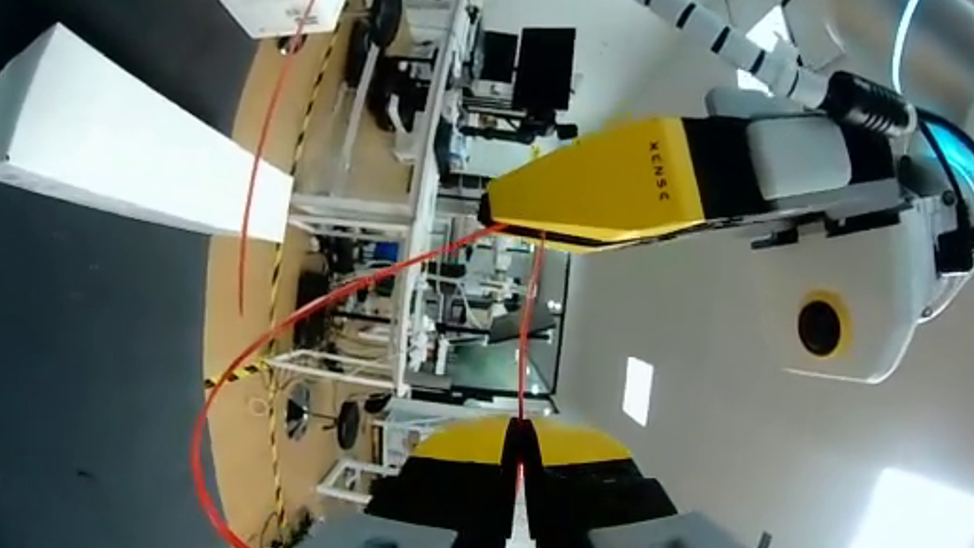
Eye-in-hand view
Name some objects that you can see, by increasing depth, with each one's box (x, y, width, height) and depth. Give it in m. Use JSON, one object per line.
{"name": "black office chair", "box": [285, 384, 76, 68], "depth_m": 1.992}
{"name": "black monitor", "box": [489, 302, 68, 42], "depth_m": 2.156}
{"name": "black monitor", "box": [513, 28, 63, 87], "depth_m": 2.307}
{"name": "black monitor", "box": [478, 30, 41, 53], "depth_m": 2.370}

